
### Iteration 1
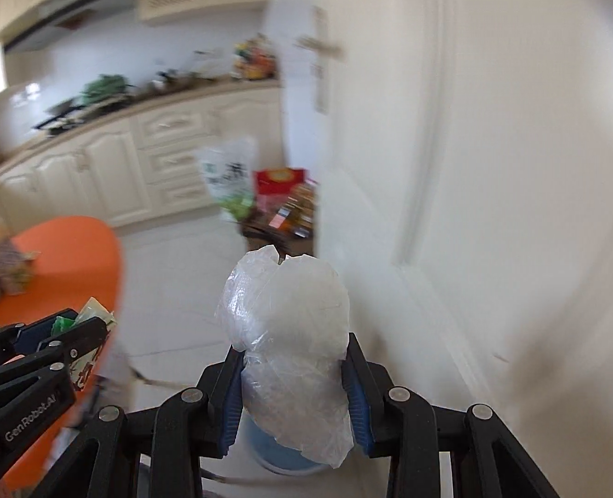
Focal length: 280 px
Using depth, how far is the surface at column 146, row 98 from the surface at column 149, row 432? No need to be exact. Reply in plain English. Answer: 1.9 m or so.
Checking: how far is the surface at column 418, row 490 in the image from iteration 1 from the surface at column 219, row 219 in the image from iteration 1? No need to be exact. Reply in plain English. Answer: The distance is about 1.8 m.
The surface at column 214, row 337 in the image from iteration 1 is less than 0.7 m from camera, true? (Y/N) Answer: N

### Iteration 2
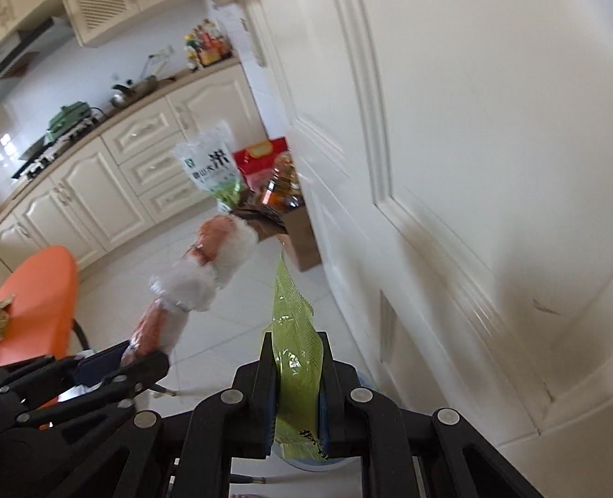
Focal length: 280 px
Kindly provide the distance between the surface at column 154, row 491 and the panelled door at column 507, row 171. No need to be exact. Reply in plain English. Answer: Approximately 0.2 m.
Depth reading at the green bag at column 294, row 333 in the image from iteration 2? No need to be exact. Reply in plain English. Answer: The green bag at column 294, row 333 in the image from iteration 2 sits about 0.1 m away.
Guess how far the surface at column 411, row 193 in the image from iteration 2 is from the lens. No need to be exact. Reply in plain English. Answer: Estimated at 0.2 m.
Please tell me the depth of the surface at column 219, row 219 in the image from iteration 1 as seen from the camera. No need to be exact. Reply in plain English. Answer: The depth is 1.8 m.
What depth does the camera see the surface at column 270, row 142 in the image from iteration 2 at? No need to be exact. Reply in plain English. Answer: 1.2 m or so.
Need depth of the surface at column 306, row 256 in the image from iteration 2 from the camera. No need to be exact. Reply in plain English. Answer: Estimated at 1.1 m.
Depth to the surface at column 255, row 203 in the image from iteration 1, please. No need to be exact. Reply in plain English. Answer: Estimated at 1.6 m.
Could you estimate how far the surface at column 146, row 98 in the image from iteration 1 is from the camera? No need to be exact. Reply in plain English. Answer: Roughly 1.4 m.
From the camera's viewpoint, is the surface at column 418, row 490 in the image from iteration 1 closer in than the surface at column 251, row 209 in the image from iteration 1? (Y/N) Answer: Y
